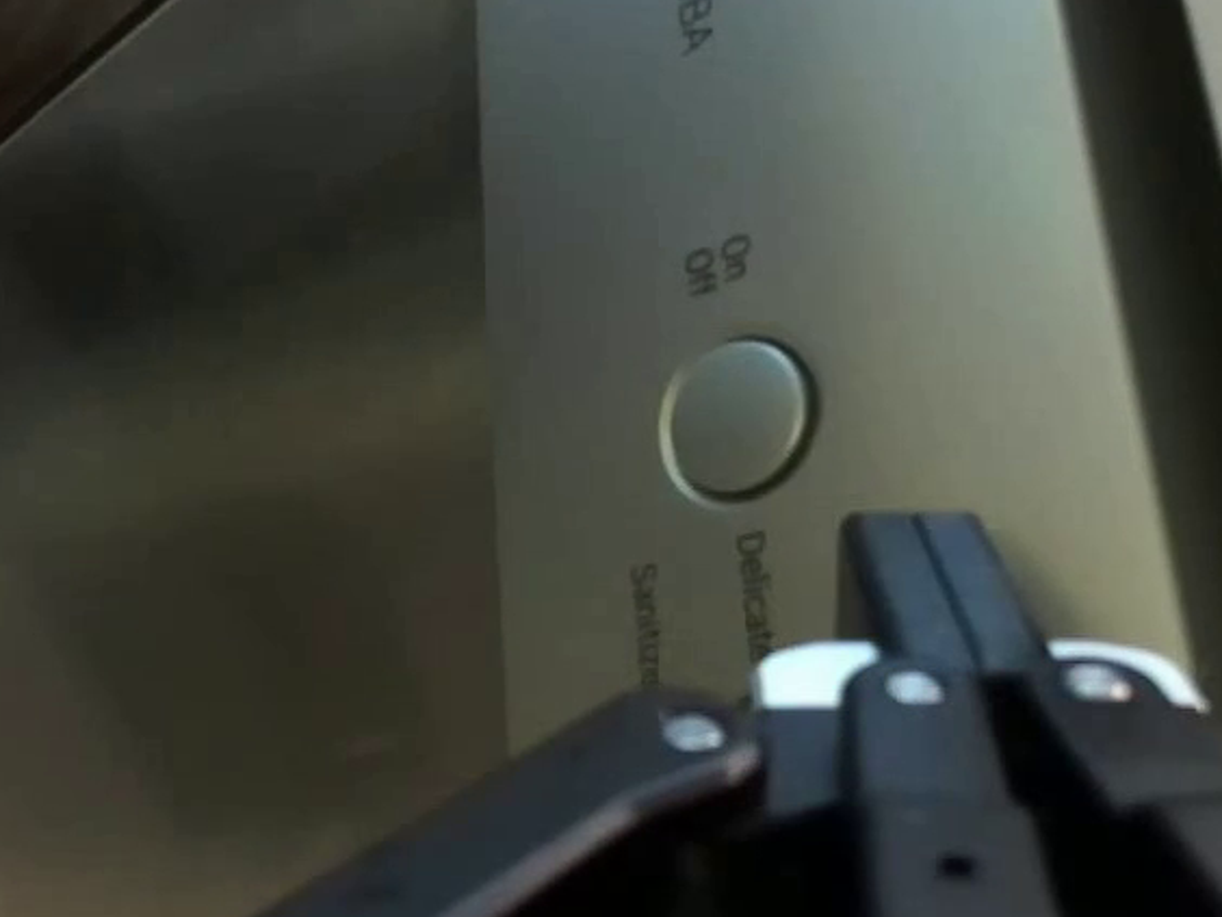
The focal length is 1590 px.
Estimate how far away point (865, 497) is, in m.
0.185
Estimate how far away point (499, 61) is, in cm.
24.0
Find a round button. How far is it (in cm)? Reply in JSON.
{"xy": [737, 419], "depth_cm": 19.8}
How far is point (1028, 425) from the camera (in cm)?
17.8
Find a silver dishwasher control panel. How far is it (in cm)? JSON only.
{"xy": [839, 102], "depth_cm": 20.1}
